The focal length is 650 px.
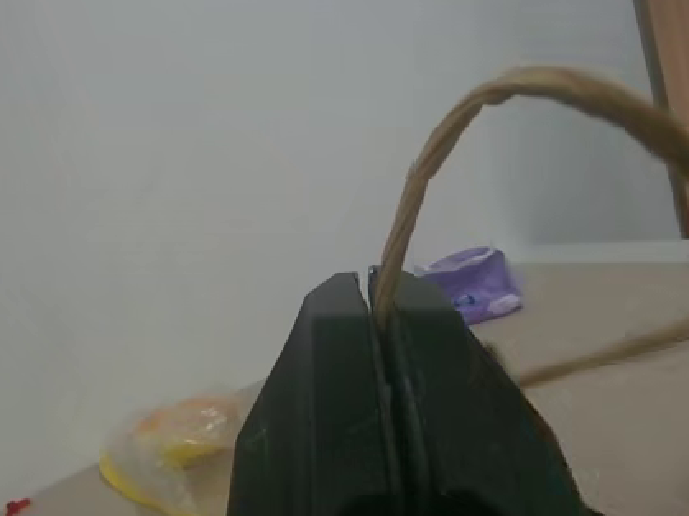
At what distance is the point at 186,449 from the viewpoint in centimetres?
48.6

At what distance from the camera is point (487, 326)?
0.695m

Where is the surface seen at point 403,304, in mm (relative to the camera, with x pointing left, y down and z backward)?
(-7, 6, -79)

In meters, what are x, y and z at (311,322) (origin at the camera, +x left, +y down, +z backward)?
(0.004, 0.008, -0.077)

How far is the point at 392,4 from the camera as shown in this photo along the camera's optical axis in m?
0.842

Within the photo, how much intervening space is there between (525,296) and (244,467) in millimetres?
732

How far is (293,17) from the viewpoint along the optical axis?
2.537 feet

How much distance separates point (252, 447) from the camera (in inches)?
2.58

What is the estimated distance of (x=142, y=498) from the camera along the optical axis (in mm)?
511

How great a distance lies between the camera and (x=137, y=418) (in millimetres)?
649

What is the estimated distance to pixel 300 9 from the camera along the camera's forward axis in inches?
30.64

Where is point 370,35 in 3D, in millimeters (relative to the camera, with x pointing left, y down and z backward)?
(-33, -285, -826)

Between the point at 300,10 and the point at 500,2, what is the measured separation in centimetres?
33.8

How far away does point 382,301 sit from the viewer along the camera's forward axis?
0.080 m
